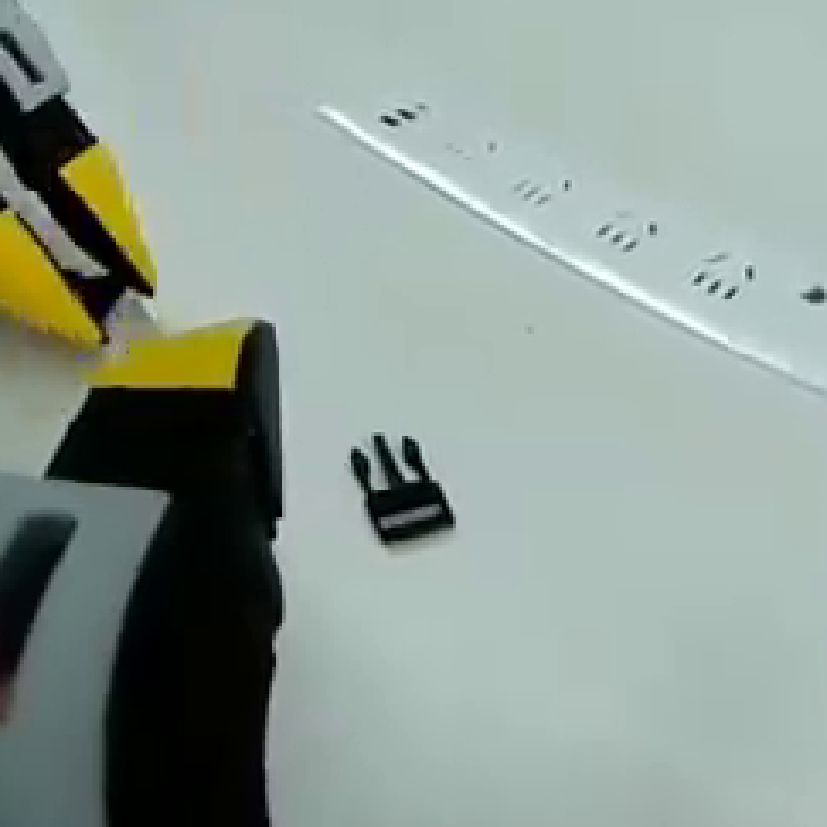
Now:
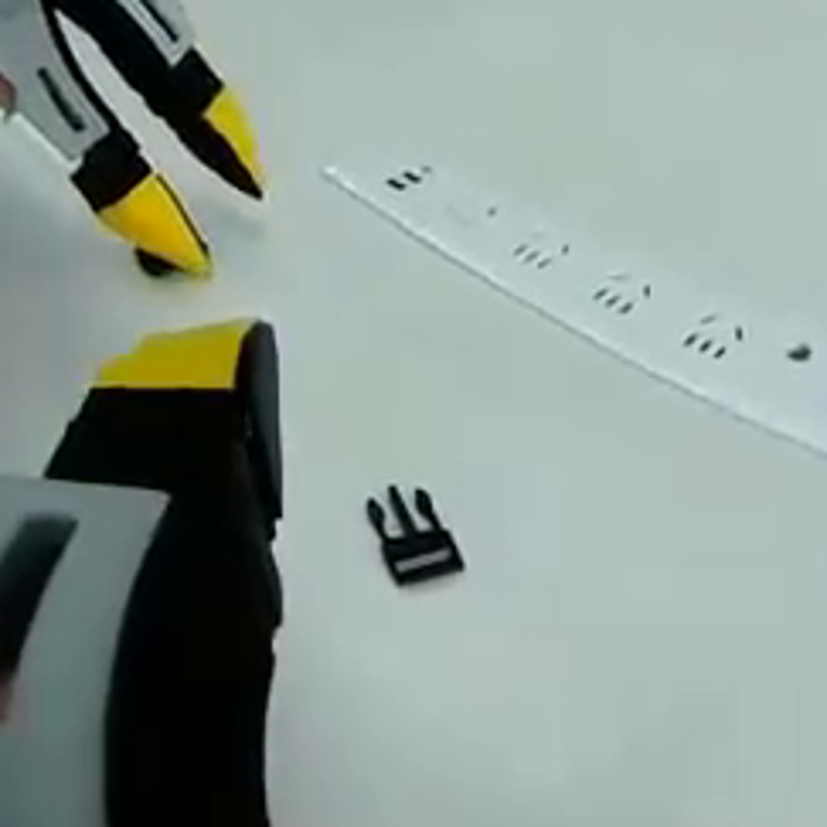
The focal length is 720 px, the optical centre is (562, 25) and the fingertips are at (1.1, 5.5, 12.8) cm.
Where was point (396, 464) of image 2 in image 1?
[382, 412]
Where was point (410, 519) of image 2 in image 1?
[397, 471]
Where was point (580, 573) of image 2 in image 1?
[578, 528]
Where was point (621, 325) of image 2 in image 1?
[625, 262]
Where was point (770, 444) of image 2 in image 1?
[779, 387]
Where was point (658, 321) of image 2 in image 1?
[665, 259]
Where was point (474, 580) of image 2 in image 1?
[465, 536]
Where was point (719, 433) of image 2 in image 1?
[725, 376]
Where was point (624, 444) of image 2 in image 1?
[627, 388]
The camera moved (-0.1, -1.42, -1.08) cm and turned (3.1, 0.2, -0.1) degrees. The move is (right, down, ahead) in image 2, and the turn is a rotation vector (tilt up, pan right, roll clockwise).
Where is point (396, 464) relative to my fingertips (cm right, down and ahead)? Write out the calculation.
Same point in image 1: (382, 412)
Lens distortion: too large to triangulate
Depth by eye ~ 19.4 cm
Right of the camera ~ -5.3 cm
Down from the camera ~ 14.0 cm
From the fingertips = (right, down, depth) - fingertips = (-5.3, 14.0, 19.4) - (1.1, 5.5, 12.8) = (-6.4, 8.5, 6.6) cm
Between the fingers? no
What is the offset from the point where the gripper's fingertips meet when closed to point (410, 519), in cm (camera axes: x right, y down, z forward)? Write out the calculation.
Same point in image 1: (397, 471)
Lens distortion: too large to triangulate
Depth by eye ~ 16.9 cm
Right of the camera ~ -4.4 cm
Down from the camera ~ 14.3 cm
From the fingertips = (right, down, depth) - fingertips = (-4.4, 14.3, 16.9) - (1.1, 5.5, 12.8) = (-5.5, 8.8, 4.1) cm
Between the fingers? no
